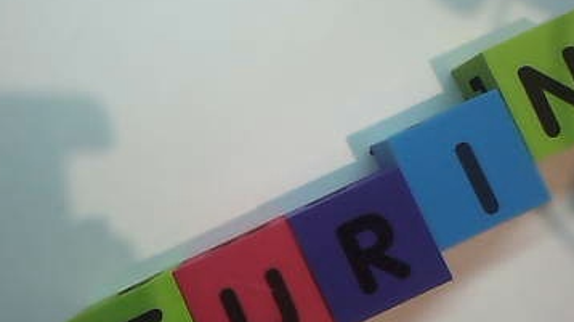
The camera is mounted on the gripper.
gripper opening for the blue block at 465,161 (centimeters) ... 5
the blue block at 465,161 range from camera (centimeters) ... 30
